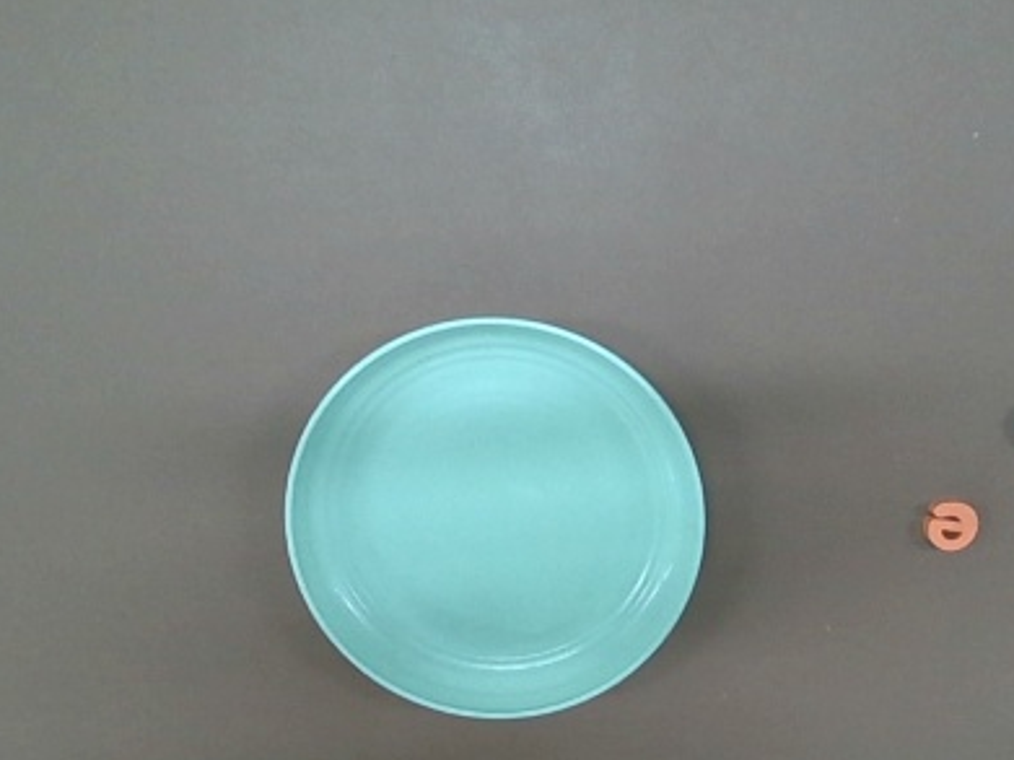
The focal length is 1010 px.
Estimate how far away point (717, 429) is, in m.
0.489
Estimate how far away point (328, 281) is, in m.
0.466
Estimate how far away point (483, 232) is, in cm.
46.1
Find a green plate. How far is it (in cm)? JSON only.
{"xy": [496, 520], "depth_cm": 49.7}
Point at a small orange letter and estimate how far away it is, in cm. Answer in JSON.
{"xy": [953, 520], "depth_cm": 50.0}
